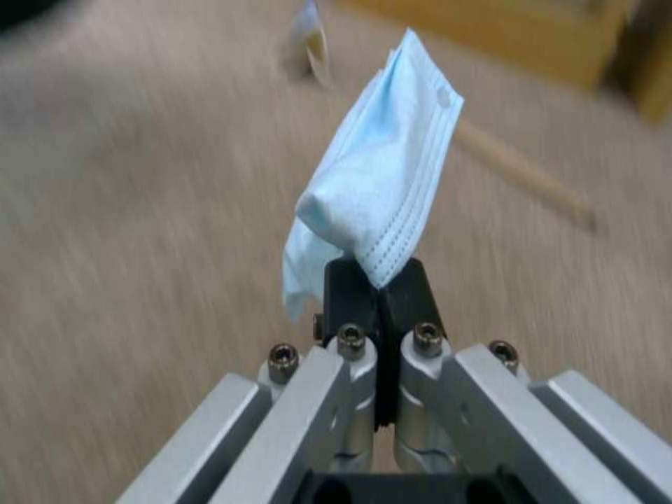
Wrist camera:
How much farther from the viewer is the spot at 141,203 than the blue mask @ 378,189? I need it in centimetres.
Answer:
23.2
How much farther from the viewer is the spot at 485,330 than the spot at 328,404? I need it in centimetres.
Answer:
22.3
How much farther from the viewer is the spot at 607,140 than the spot at 255,307? I need it in centimetres.
Answer:
30.9
How much farther from the viewer is the spot at 645,299 than the spot at 70,269? I need it in centimetres.
Answer:
6.3
how far the spot at 141,203 from the blue mask @ 378,189
I need it in centimetres.
Answer:
31.7
